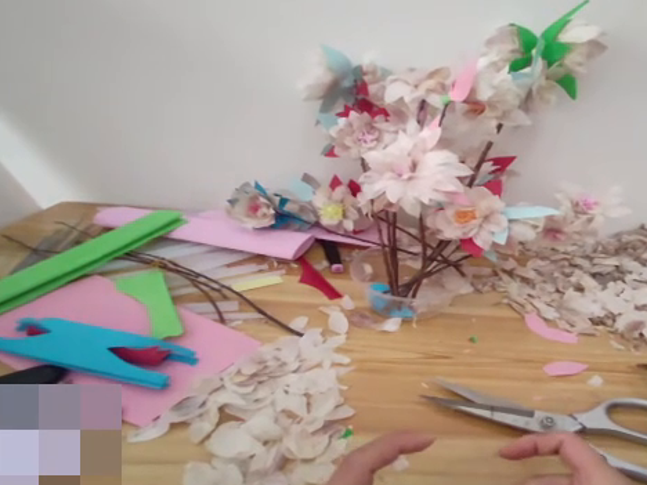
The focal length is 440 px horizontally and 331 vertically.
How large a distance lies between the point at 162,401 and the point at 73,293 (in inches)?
7.23

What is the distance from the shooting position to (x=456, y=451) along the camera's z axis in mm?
279

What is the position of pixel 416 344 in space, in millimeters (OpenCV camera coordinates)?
(84, 121, 383)

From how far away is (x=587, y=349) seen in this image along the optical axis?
14.21 inches

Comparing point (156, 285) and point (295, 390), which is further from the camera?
point (156, 285)

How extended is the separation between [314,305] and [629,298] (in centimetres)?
32.6

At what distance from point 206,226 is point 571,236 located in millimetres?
414

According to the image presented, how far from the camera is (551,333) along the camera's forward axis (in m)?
0.382

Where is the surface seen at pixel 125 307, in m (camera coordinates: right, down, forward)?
(-0.164, 0.077, 0.440)

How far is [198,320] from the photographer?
1.392ft

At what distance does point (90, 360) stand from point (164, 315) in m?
0.068

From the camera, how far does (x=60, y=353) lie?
0.383 metres

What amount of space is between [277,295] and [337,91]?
0.909 ft

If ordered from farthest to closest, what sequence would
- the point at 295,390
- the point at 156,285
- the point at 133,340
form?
the point at 156,285
the point at 133,340
the point at 295,390

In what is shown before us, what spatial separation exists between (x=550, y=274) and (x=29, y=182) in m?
0.665

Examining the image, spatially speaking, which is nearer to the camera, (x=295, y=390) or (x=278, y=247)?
(x=295, y=390)

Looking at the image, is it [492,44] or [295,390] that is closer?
[295,390]

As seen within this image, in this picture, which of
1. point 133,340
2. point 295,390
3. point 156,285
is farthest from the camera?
point 156,285

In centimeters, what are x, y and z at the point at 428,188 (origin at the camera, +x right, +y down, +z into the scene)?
(8.1, -5.5, 32.8)

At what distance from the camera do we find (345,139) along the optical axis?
423 mm

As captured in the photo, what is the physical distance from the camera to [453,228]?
1.238ft

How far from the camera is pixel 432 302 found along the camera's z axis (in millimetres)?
433

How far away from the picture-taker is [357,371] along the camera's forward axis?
0.359m
